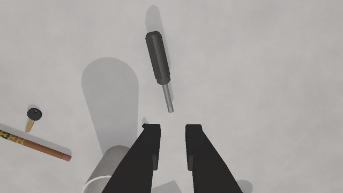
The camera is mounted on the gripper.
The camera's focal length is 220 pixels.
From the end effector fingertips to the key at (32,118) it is 29.7 cm.
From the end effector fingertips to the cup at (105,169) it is 21.0 cm.
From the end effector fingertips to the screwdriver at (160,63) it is 17.8 cm.
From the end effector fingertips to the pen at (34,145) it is 31.6 cm.
